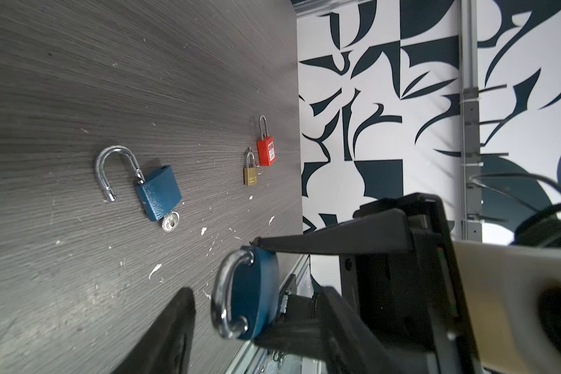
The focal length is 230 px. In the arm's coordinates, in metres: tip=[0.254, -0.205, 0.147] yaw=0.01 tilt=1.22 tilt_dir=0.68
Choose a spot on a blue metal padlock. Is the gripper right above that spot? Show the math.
Blue metal padlock: at (258, 294)
Where the gripper would land: (59, 269)
Error right in the picture ≈ 0.013 m
Error up in the picture ≈ 0.000 m
Picture right, in the arm's axes = (cos(yaw), sin(yaw)) = (cos(0.01), sin(0.01)) = (1.000, 0.010)
Picture up, in the arm's axes = (-sin(yaw), cos(yaw)) = (-0.010, 1.000)
Move = error right × picture right + error up × picture up = 0.013 × (1.000, 0.010) + 0.000 × (-0.010, 1.000) = (0.013, 0.000) m
New position = tip + move = (0.254, -0.205) + (0.013, 0.000) = (0.267, -0.205) m
Length of the move = √(0.013² + 0.000²) = 0.013 m
Lined up (within 0.02 m)? 0.013 < 0.02, so yes
